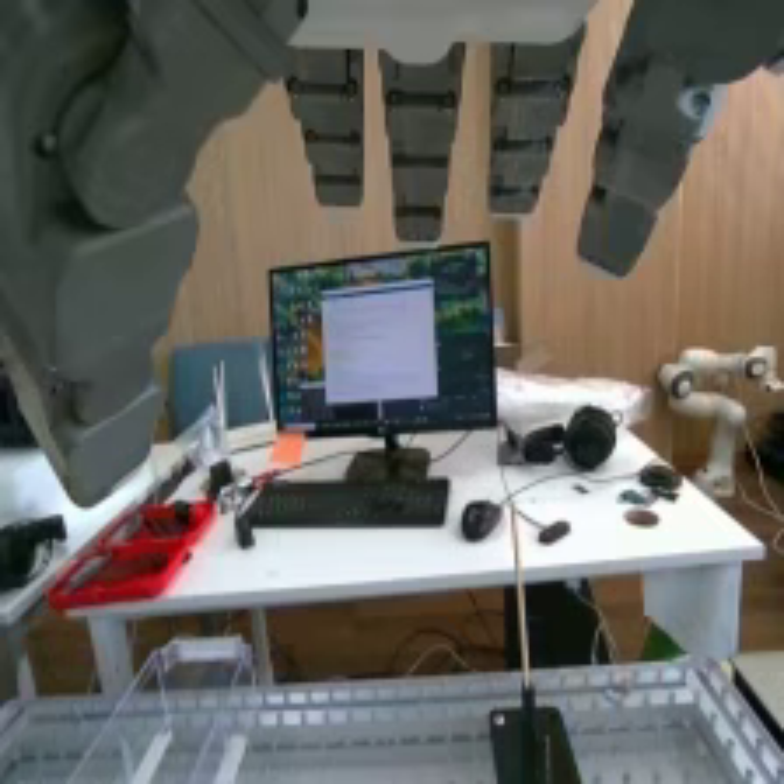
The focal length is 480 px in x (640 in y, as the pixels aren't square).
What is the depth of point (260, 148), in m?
2.804
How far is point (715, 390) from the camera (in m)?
2.776
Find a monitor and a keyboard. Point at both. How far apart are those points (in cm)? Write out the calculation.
Monitor: at (393, 344), depth ~ 114.1 cm
Keyboard: at (281, 505), depth ~ 105.6 cm
Offset in the image plane ~ 36.7 cm
Depth offset = 114.1 - 105.6 = 8.5 cm
Straight-line distance = sqrt(offset in the image plane**2 + depth offset**2) = sqrt(36.7**2 + 8.5**2) = 37.7 cm
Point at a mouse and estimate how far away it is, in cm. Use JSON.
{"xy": [481, 519], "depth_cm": 88.6}
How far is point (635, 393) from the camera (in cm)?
121.6
